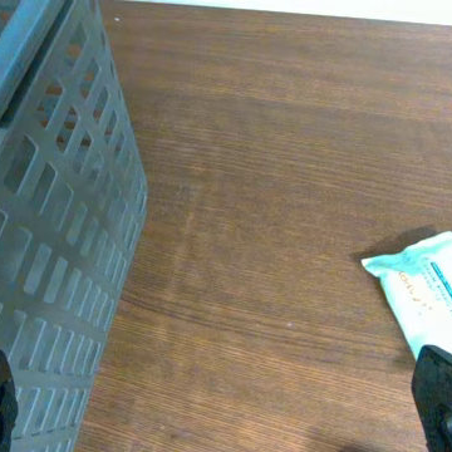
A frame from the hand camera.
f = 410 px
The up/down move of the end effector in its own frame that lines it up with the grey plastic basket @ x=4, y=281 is 1.3 in down.
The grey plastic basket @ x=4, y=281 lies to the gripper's left.
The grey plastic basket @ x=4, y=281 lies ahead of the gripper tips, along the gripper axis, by 3.5 in.
